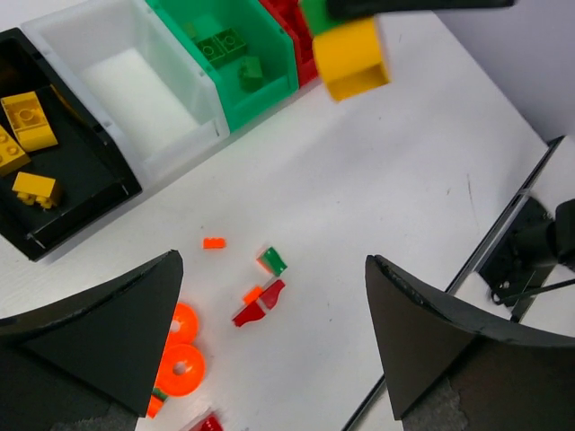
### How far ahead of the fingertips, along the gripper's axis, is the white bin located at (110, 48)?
approx. 33.6 cm

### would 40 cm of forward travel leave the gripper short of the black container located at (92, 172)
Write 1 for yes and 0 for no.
0

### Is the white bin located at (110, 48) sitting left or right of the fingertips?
left

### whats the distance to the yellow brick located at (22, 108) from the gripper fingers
approx. 36.6 cm

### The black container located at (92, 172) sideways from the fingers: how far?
left: 20.9 cm

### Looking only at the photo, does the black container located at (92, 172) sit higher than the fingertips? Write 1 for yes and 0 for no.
1

